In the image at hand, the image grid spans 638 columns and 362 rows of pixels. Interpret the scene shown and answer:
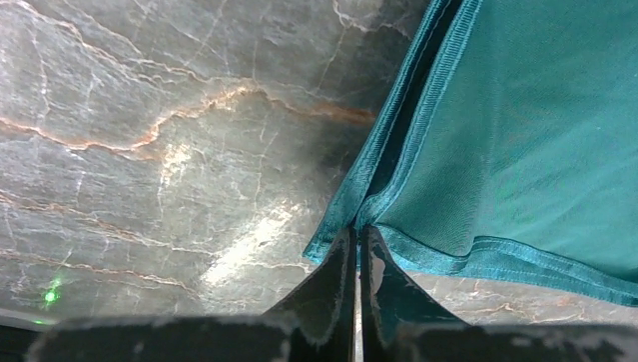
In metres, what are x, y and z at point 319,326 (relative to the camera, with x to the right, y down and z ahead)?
(0.000, 0.024, 0.071)

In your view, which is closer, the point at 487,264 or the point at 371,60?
the point at 371,60

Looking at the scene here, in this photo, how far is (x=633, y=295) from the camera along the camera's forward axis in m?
0.24

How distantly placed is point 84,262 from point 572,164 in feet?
0.65

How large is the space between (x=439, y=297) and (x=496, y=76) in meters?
0.14

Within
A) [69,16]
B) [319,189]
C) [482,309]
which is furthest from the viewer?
[482,309]

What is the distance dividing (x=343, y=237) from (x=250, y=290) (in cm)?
9.2

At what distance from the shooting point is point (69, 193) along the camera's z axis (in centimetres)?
14.8

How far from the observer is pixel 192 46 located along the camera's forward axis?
117mm

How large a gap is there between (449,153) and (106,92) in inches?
4.35

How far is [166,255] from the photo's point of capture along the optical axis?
0.18 meters

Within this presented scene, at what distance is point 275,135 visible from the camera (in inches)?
5.56

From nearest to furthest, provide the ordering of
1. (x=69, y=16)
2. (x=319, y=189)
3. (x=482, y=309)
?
(x=69, y=16) → (x=319, y=189) → (x=482, y=309)

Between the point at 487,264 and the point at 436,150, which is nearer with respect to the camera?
the point at 436,150

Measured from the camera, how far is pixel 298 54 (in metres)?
0.12

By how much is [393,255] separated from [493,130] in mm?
66

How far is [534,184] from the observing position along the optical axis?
6.95 inches

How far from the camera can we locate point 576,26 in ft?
0.42

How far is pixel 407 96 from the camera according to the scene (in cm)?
13.2

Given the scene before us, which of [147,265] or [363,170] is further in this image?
[147,265]

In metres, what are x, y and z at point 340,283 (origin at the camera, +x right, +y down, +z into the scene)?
(0.005, 0.022, 0.094)

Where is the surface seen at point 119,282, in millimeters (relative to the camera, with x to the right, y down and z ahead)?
(-81, 42, 186)

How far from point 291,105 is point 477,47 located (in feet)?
0.20
